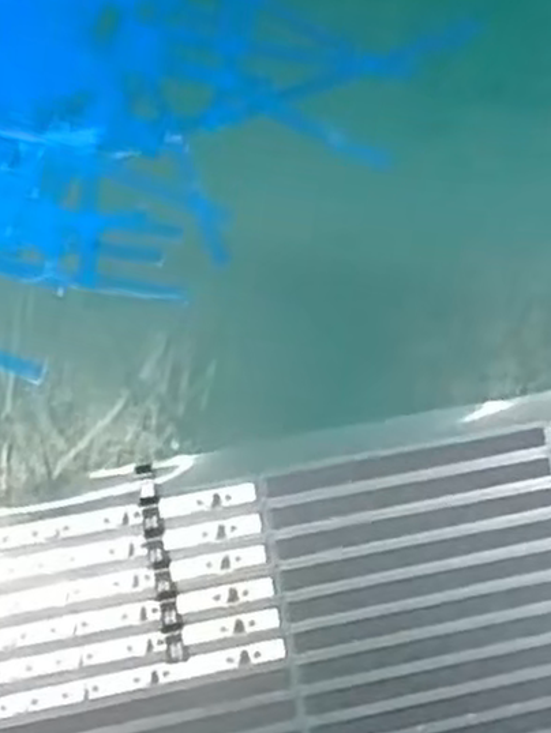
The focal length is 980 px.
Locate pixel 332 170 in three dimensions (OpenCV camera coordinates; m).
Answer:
(0.012, -0.042, 0.210)

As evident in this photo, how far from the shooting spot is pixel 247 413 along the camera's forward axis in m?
0.205

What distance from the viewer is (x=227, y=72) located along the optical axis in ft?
0.686

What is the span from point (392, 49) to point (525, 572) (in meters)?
0.116

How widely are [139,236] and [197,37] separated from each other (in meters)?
0.044

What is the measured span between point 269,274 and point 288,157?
0.025 metres

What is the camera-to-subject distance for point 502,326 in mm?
210

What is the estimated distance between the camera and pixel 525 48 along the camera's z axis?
212mm

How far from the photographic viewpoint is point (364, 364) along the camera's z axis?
8.22 inches

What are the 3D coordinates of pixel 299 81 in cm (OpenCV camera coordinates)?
(0.5, -6.0, 21.0)

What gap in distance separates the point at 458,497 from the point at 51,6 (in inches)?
5.27

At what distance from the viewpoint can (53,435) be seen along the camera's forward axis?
203 mm

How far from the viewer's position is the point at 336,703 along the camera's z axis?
20.2 cm

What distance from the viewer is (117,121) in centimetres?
20.9

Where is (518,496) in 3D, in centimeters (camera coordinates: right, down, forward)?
(5.2, 2.8, 20.7)

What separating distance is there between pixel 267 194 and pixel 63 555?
0.279 ft

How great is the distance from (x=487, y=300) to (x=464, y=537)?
5.1 cm

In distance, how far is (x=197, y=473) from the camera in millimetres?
203
